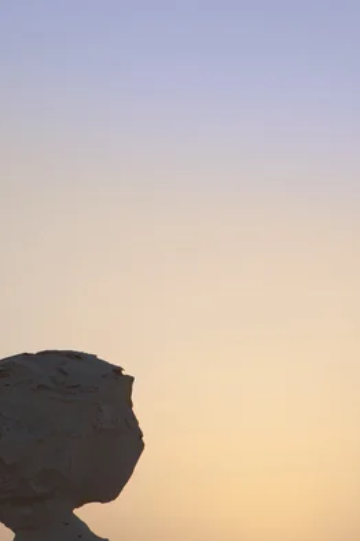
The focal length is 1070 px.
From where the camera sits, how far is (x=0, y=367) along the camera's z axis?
1523 cm

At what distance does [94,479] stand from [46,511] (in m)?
0.83

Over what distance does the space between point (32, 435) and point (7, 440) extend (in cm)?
35

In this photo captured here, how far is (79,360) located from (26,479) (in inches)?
74.9

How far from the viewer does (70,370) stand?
50.8 ft

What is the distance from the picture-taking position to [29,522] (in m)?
15.5

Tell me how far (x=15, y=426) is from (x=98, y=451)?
1322 mm

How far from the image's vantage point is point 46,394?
49.6 feet

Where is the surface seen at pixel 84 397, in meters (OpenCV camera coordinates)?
(-1.37, 1.83, 15.34)

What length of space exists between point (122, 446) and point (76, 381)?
1257 mm

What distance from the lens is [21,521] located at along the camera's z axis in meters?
15.5

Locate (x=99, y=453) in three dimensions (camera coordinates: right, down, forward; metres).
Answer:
(-1.17, 2.67, 15.49)

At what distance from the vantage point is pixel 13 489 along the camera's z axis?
15.1 metres

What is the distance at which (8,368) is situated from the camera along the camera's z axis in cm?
1521

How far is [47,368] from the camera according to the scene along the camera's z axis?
15.4 m

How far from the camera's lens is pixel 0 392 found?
15.1m

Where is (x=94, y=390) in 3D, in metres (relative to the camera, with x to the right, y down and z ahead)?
(-1.24, 1.74, 15.43)

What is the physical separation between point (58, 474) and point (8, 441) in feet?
2.92
